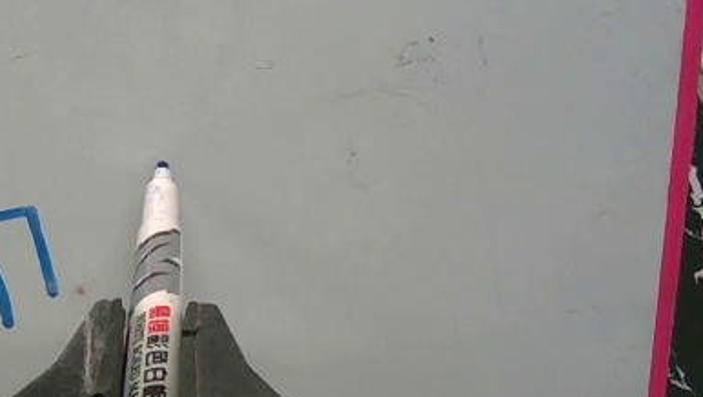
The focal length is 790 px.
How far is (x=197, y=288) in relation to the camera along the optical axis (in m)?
0.200

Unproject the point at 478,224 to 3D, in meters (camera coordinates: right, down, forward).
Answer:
(0.032, 0.007, 0.220)

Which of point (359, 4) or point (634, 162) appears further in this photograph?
point (634, 162)

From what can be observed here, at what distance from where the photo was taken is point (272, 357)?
214 millimetres

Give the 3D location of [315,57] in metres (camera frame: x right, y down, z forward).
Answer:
(-0.009, -0.034, 0.192)

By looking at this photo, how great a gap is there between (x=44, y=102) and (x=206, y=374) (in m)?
0.101

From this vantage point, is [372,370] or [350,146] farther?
[372,370]

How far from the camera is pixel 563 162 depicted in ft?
0.734

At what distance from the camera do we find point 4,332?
0.615 ft

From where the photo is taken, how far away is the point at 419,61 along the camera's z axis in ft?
0.659

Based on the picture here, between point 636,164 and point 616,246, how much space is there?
0.94 inches

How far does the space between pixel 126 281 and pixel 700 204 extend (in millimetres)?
379

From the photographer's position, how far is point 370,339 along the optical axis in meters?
0.222

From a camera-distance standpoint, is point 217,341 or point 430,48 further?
point 430,48

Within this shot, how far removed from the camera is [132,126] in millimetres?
182

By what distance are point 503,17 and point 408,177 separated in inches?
1.77

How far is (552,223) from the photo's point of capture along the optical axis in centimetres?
22.9

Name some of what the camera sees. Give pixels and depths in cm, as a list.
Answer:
- blue marker (155, 246): 15.5 cm
